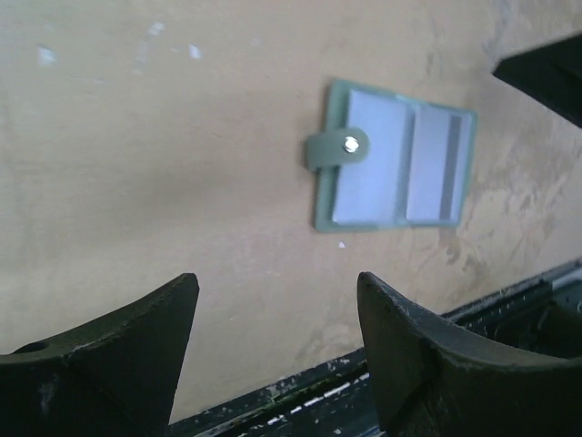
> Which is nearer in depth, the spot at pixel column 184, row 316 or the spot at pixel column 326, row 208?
The spot at pixel column 184, row 316.
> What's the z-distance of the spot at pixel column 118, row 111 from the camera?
185 mm.
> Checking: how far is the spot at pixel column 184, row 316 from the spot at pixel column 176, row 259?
93 mm.
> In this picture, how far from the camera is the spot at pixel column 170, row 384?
113 mm.
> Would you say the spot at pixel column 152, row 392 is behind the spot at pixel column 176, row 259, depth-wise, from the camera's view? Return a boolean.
False
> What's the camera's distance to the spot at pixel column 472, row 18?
295 mm.
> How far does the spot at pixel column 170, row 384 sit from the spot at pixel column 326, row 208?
166 mm.
